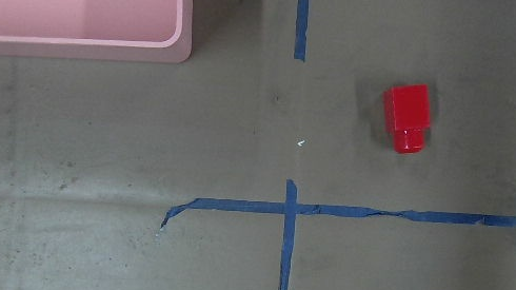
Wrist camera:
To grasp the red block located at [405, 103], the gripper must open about 3.6 centimetres.
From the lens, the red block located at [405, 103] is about 41.5 centimetres away.
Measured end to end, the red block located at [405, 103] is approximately 5.6 centimetres.
